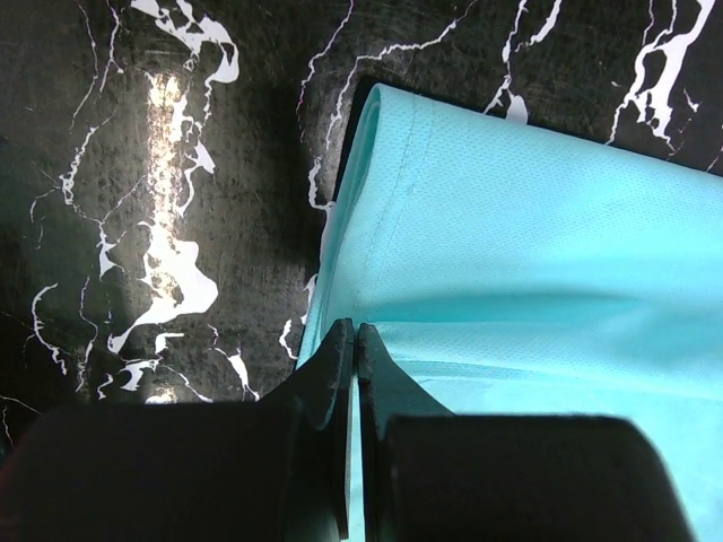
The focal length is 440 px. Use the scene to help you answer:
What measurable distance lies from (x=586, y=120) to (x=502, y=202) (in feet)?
0.145

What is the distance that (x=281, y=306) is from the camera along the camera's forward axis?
17.3 cm

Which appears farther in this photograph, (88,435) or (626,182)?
(626,182)

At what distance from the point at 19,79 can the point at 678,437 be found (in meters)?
0.365

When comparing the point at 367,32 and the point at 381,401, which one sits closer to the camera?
the point at 381,401

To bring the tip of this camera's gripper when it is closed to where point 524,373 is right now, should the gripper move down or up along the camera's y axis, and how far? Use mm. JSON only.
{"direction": "down", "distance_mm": 27}

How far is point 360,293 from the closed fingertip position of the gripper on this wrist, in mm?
18

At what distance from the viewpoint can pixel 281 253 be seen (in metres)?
0.162

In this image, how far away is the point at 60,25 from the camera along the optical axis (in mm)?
117

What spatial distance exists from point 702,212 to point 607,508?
0.201m

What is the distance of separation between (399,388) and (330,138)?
0.296ft

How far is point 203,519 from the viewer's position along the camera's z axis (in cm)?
3.0

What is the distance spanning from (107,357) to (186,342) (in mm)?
30

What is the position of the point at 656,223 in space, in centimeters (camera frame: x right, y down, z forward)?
(12.0, -2.1, 17.8)

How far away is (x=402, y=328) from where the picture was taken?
0.568 ft

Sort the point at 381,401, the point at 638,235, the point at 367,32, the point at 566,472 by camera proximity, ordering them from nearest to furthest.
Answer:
1. the point at 566,472
2. the point at 381,401
3. the point at 367,32
4. the point at 638,235

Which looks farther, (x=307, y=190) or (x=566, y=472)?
(x=307, y=190)

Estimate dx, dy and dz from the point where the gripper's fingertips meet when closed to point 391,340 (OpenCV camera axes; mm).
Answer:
(13, 6, 23)

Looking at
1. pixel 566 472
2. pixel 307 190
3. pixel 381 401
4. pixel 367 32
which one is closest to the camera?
pixel 566 472

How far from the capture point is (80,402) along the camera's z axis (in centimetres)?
17.6

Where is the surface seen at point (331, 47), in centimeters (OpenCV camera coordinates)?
(-1.0, -6.9, 13.2)

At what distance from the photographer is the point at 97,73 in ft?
0.407

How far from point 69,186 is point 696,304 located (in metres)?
0.267

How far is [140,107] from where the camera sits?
0.427ft

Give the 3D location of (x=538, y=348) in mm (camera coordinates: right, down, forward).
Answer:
(74, 31, 186)

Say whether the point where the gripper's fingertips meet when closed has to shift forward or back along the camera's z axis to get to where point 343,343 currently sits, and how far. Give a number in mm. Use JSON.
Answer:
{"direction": "back", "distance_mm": 30}

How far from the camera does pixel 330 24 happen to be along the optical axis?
0.424ft
